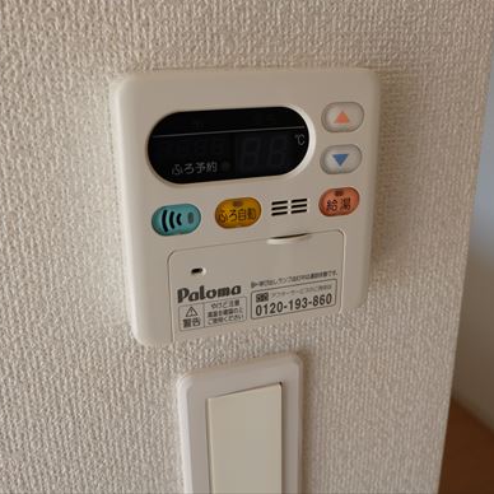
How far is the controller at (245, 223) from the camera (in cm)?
25.6
